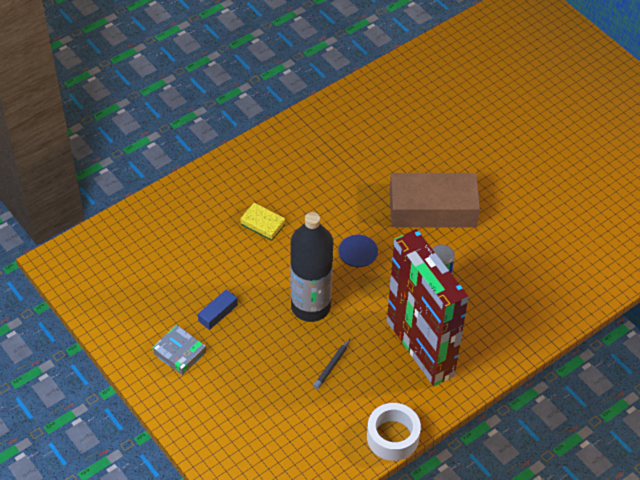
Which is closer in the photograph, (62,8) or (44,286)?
(44,286)

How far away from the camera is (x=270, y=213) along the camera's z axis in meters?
3.20

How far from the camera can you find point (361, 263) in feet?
10.32

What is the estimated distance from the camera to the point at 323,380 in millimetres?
2956

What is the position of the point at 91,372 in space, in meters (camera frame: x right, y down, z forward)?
(-0.654, 0.379, 4.044)

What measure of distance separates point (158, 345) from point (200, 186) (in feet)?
1.51

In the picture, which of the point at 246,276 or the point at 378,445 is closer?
the point at 378,445

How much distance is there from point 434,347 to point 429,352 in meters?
0.04

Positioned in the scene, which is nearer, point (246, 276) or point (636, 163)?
point (246, 276)

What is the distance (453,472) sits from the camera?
3.87 metres

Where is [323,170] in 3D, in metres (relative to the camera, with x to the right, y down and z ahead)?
(0.008, -0.163, 3.311)

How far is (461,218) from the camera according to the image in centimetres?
318.8

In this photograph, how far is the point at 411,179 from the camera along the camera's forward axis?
10.536 feet

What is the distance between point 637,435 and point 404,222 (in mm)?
1177

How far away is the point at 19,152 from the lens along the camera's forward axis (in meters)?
3.97

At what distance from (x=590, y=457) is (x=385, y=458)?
1224mm

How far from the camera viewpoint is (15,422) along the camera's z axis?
155.24 inches
